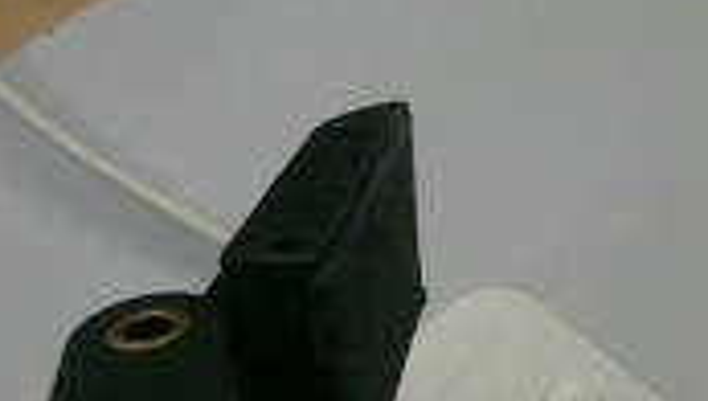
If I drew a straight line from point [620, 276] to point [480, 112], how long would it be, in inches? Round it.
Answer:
4
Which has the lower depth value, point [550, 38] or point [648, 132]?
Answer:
point [648, 132]
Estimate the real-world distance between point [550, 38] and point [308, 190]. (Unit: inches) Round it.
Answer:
11
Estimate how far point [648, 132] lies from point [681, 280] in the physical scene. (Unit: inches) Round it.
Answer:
3
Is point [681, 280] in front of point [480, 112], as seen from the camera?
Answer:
Yep
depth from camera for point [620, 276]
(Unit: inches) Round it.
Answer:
11
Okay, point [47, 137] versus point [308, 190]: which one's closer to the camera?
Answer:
point [308, 190]
